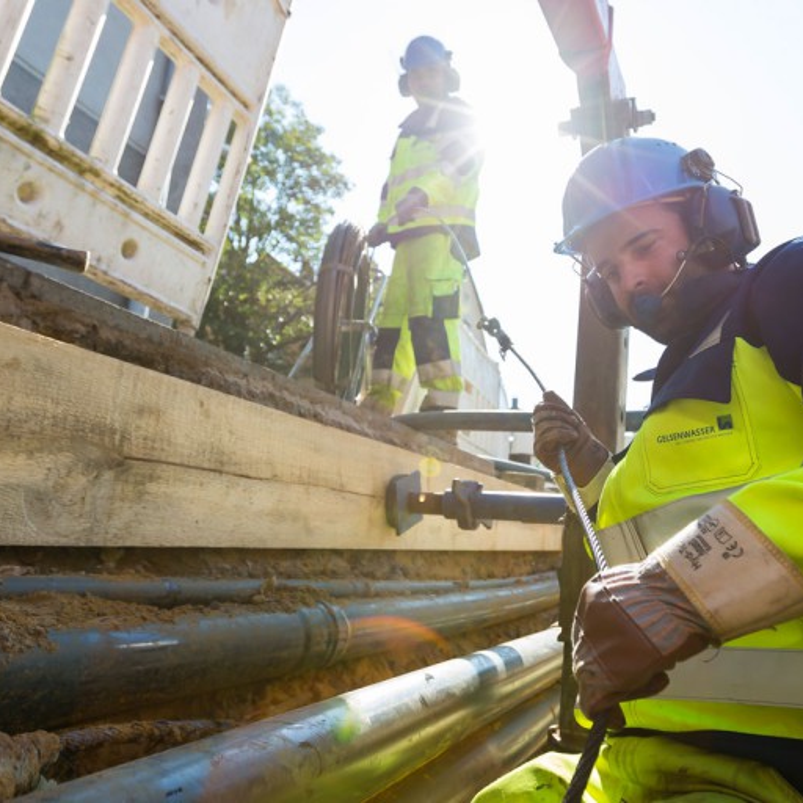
Between the work glove at (681,607) and the bracket bolted to plank at (466,505), the object deeper in the scene is the bracket bolted to plank.
A gripper closing on the pipe at (486,419) needs an opening of about 0.06 m.
Of the blue hard hat at (621,184) and the yellow hi-vis trousers at (419,327), the one nearer the lens is the blue hard hat.
